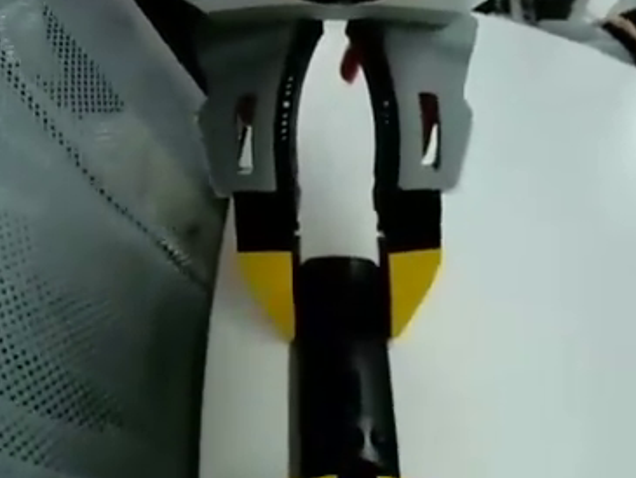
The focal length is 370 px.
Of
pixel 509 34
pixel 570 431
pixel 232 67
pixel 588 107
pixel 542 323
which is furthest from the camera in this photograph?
pixel 509 34

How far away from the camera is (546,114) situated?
0.324 meters

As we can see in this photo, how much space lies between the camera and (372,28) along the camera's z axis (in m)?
0.111

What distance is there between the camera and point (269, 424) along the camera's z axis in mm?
155

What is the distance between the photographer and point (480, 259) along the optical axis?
209 millimetres

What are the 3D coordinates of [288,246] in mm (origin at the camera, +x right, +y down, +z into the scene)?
(-12, 3, 148)

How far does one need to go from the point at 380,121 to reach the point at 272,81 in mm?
41

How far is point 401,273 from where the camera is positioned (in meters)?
0.147

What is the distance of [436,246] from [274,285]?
0.229ft

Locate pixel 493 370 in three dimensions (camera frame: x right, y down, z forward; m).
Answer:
(0.091, 0.066, 0.166)

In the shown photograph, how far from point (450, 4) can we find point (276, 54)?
0.059 m

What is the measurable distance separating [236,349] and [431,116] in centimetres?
14.1

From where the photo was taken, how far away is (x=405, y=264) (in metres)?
0.145

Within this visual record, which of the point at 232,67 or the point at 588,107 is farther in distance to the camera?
the point at 588,107

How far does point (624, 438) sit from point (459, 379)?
0.116m

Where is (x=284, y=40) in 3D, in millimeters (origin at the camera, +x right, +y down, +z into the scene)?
(-12, -68, 114)

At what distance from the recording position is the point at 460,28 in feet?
0.339

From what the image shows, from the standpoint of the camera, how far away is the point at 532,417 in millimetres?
149

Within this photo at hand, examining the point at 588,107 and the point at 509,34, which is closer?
the point at 588,107

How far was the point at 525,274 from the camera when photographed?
202mm

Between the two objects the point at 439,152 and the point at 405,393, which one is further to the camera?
the point at 405,393

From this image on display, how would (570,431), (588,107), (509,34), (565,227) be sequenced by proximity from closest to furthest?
(570,431) → (565,227) → (588,107) → (509,34)

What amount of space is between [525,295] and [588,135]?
0.822 feet
